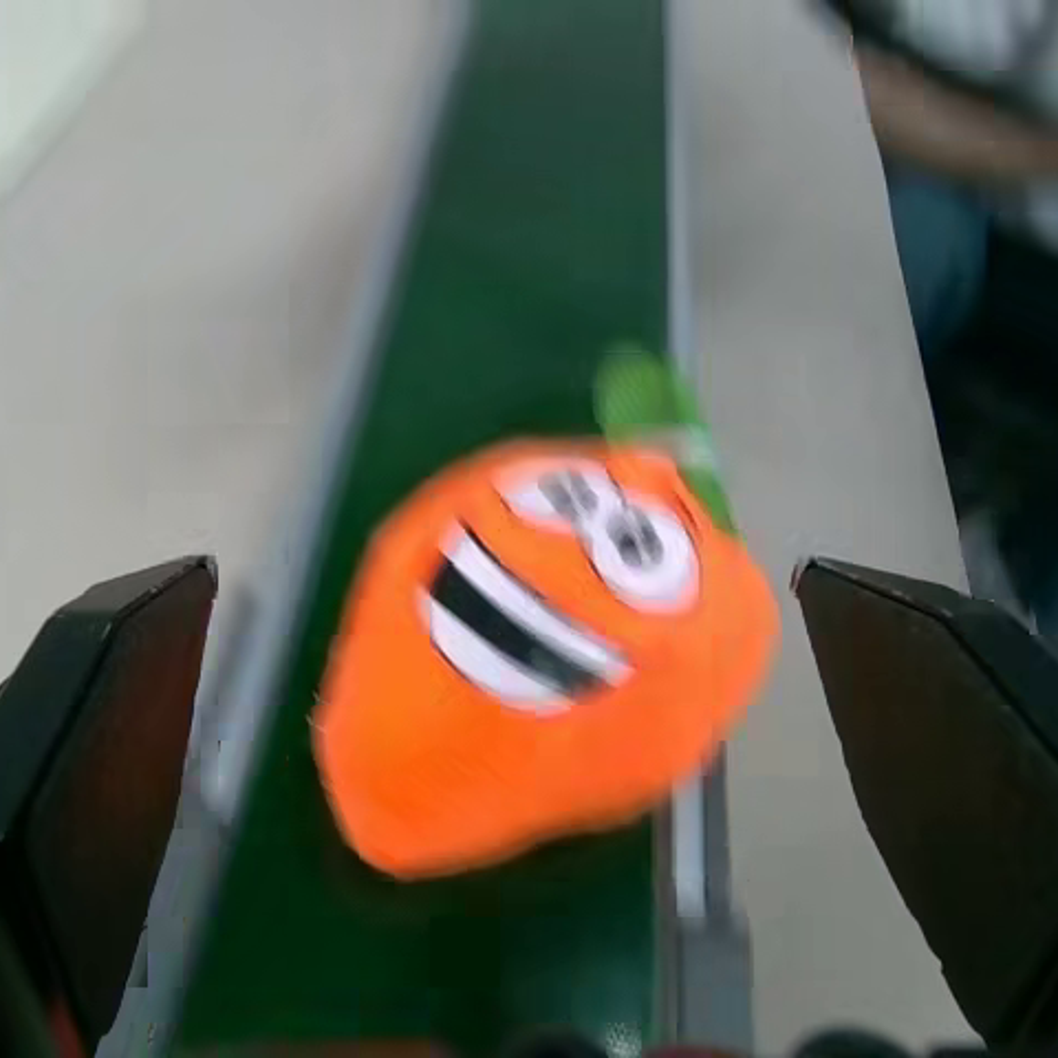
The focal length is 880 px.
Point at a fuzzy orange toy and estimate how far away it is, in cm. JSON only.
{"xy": [554, 644], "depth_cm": 12.6}
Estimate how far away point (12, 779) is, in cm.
6.1
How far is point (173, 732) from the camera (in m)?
0.089
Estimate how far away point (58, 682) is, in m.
0.069
